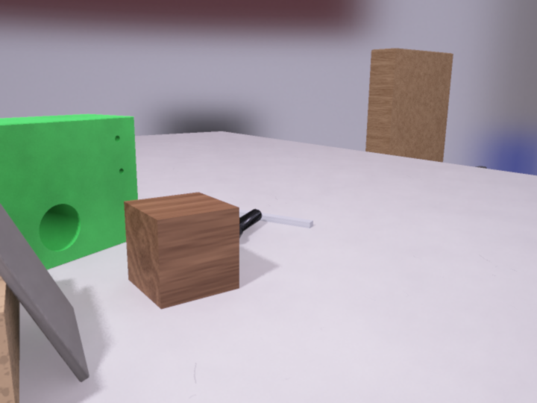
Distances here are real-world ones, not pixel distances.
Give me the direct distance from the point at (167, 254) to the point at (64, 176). Approximately 5 inches
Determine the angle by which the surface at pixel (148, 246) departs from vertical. Approximately 0°
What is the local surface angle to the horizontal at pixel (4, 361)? Approximately 90°
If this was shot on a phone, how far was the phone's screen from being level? Approximately 77°
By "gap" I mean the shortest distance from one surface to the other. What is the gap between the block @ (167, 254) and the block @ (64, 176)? Approximately 2 inches
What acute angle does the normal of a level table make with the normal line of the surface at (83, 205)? Approximately 90°
